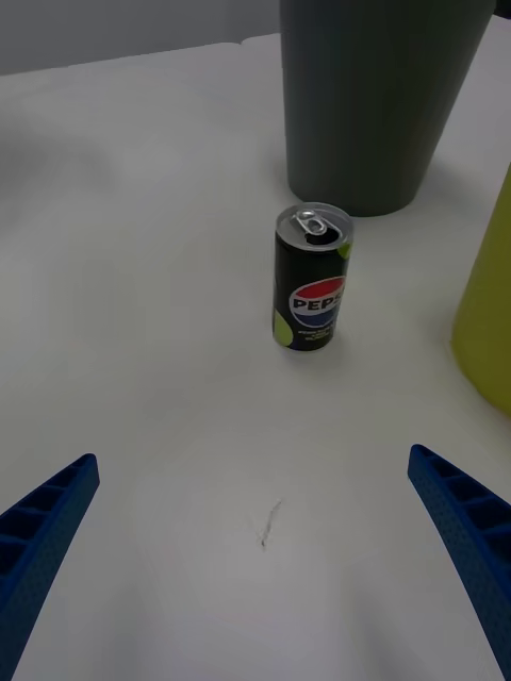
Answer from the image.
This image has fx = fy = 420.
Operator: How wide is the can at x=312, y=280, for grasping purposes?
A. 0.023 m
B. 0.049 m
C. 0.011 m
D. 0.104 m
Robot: B
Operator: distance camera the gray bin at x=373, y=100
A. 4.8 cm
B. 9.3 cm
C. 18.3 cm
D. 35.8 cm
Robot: D
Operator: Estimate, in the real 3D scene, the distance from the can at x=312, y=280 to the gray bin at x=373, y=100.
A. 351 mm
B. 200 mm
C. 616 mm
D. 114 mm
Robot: B
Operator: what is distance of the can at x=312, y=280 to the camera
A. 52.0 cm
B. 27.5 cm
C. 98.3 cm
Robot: B
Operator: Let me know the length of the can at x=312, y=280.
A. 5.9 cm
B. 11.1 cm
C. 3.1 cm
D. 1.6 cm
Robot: B
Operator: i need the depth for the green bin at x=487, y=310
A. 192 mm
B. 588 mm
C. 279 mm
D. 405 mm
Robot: C
